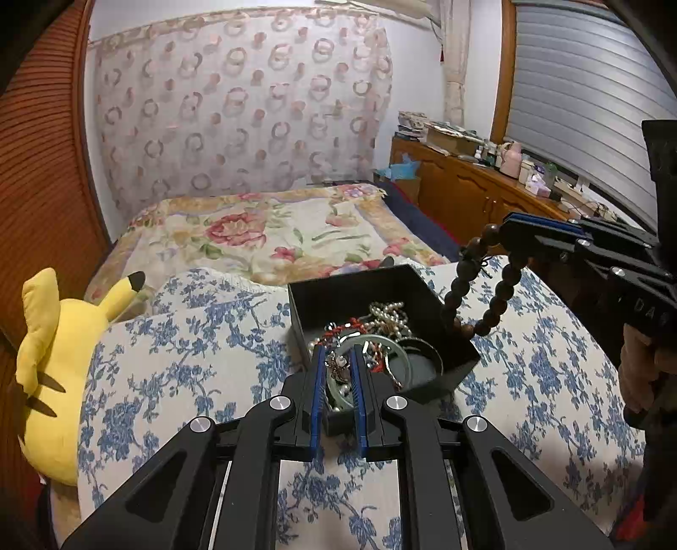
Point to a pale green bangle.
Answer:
[372,351]

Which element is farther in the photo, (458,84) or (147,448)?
(458,84)

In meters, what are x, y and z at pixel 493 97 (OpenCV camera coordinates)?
(1.162, -1.423, 1.289)

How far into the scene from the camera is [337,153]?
1.900 metres

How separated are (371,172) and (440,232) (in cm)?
127.3

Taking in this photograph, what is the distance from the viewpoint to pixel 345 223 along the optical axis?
1062mm

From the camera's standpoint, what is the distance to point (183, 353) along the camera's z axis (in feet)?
0.740

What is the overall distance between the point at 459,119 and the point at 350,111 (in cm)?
88.2

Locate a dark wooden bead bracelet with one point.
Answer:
[478,288]

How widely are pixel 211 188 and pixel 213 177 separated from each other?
8.9 cm

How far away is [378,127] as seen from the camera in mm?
1834

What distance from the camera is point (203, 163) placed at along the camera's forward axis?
157.0cm

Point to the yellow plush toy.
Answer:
[64, 368]

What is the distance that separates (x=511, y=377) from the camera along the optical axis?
22.3 cm

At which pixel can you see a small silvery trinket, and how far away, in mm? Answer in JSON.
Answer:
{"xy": [339, 363], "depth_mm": 209}

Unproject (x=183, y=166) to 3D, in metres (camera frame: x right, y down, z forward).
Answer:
(-1.140, -0.892, 1.514)

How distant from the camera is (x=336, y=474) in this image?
15.9 cm

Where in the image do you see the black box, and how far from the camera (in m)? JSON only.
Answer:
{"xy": [364, 292], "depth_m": 0.264}

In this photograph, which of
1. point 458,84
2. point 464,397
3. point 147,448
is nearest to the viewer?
point 147,448

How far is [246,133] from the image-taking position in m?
1.564

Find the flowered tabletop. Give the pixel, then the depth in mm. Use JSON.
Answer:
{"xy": [182, 364], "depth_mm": 216}

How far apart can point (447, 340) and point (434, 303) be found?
38mm

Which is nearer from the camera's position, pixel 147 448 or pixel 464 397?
pixel 147 448
